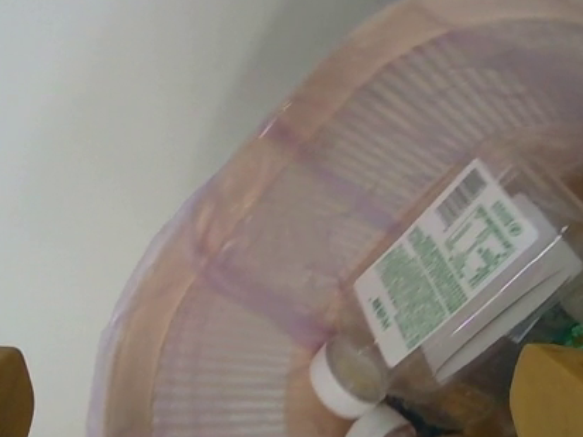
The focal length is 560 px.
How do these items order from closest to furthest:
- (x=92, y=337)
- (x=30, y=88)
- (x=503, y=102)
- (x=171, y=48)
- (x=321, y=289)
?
(x=503, y=102), (x=321, y=289), (x=30, y=88), (x=171, y=48), (x=92, y=337)

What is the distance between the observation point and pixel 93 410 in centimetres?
23.1

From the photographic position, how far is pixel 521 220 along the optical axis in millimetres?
229

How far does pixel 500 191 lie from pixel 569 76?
0.065m

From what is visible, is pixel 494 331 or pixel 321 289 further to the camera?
pixel 321 289

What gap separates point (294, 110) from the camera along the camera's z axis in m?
0.210

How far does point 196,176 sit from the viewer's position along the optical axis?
53.4cm

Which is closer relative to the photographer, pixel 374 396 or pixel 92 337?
pixel 374 396

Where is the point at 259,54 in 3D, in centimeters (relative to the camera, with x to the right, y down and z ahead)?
(-3.0, -15.3, 50.5)

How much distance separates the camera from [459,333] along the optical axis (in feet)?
0.816

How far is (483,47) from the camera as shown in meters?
0.192

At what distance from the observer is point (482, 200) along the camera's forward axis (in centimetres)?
24.5

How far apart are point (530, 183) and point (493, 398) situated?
13.0 cm

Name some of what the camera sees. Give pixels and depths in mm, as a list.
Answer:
- pale pink bin (281, 300): 280 mm

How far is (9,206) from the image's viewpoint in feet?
1.431

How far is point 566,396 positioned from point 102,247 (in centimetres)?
47.8

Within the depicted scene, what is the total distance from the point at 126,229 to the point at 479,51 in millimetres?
395

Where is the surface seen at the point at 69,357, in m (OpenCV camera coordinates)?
(-0.220, 0.137, 0.552)
